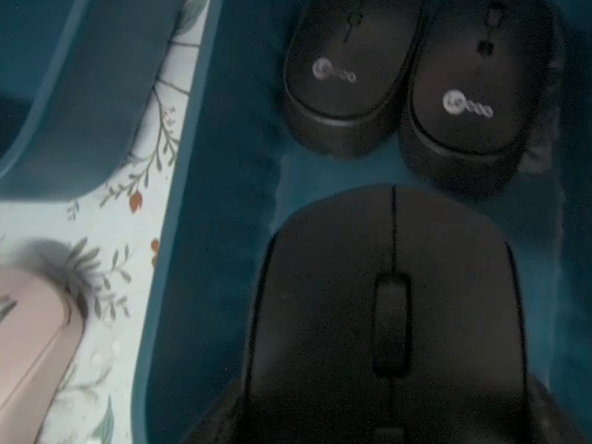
What's the camera's distance to the surface at (245, 256)?
A) 196 mm
B) 276 mm

A)

How far is the surface at (21, 215) from the surface at (13, 191)?
A) 132 mm
B) 75 mm

B)

I'm trying to figure out if the surface at (4, 430) or the surface at (440, 166) is closer to the camera. Which?
A) the surface at (4, 430)
B) the surface at (440, 166)

B)

Let me know the depth of the surface at (2, 3).
A) 133 mm
B) 284 mm
C) 194 mm

B)

Please compute the straight-line distance between the surface at (440, 166) and the surface at (2, 3).
A) 544 mm
B) 1016 mm
C) 1898 mm
D) 291 mm

D)

If I'm looking through this camera, how far away is the surface at (554, 418)?
A) 73 mm
B) 124 mm

A)

What's the depth of the surface at (21, 215) in this frame?
A) 269 mm
B) 129 mm
C) 62 mm
D) 561 mm

A)

